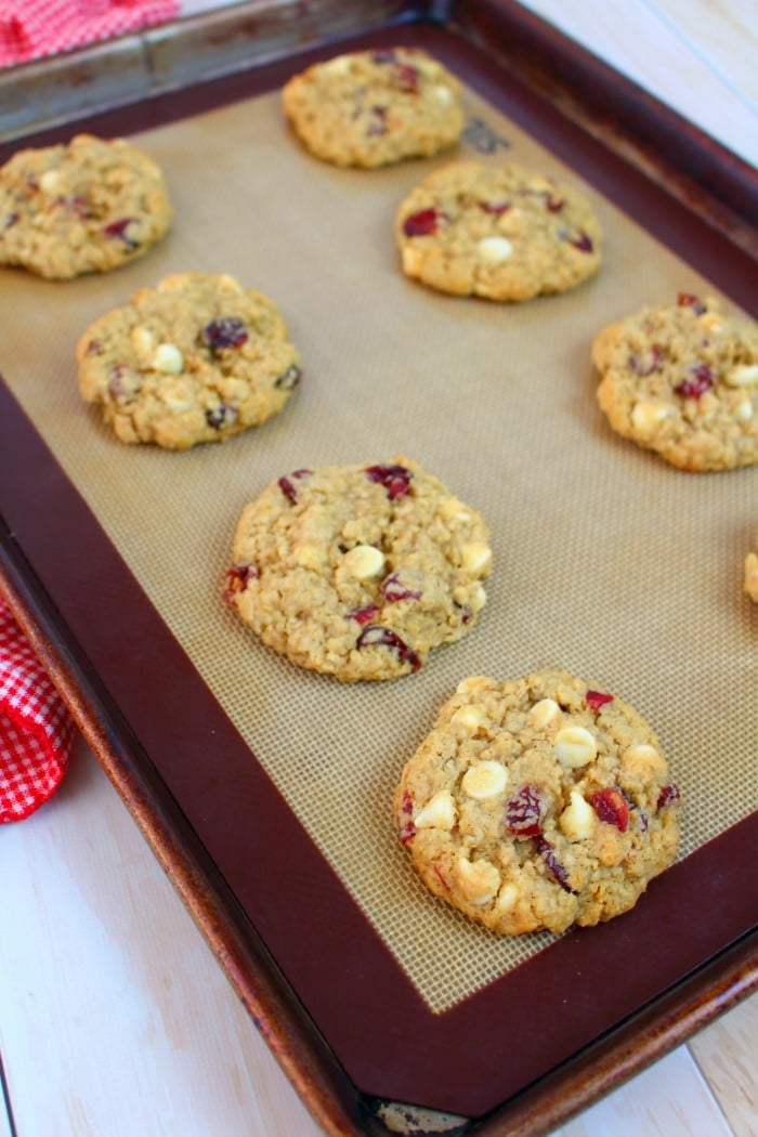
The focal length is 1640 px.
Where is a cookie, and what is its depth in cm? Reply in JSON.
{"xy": [537, 805], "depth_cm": 42.3}
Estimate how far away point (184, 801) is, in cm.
43.5
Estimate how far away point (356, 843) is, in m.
0.432
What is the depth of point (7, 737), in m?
0.470
